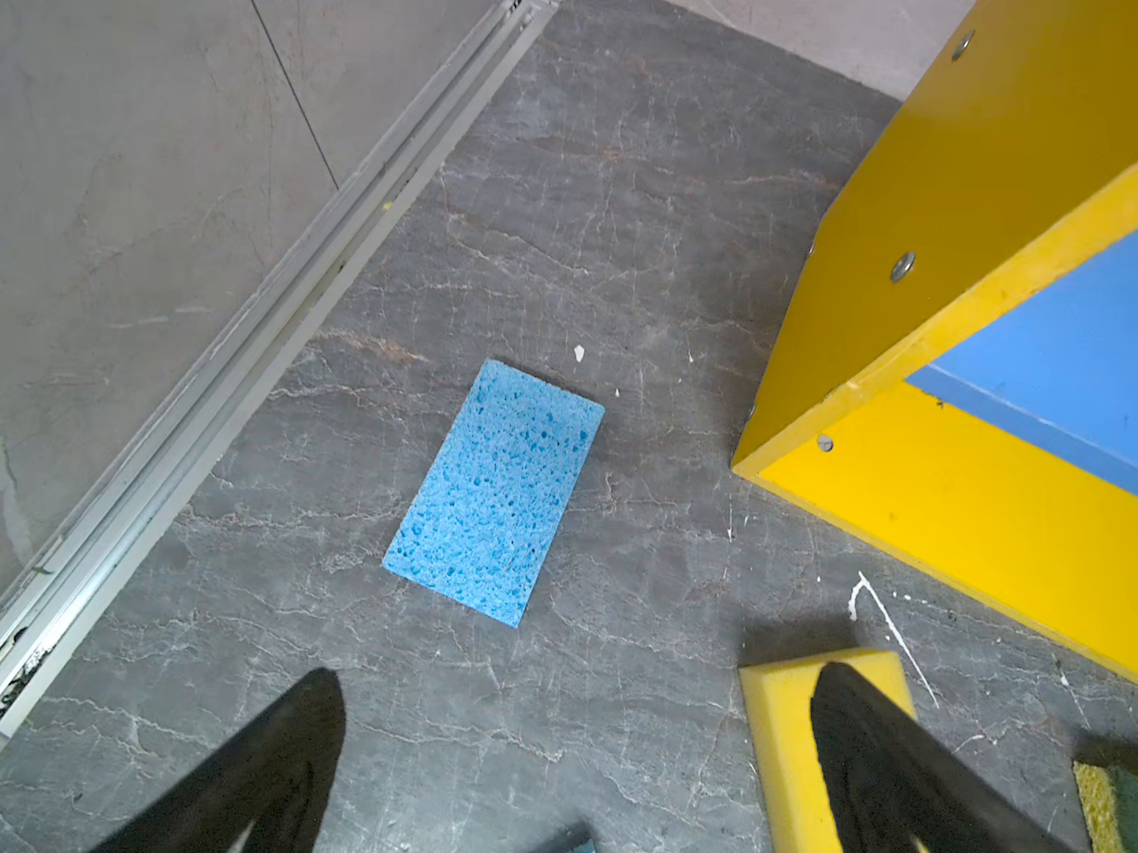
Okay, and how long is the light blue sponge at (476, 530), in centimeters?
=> close to 11.9cm
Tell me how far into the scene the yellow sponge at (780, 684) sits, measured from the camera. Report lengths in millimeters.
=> Somewhere near 228mm.
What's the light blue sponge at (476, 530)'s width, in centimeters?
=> That'd be about 7.4cm.
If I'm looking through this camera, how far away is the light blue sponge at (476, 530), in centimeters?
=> Estimated at 25.7cm.
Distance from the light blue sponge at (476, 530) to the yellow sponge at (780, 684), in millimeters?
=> Close to 161mm.
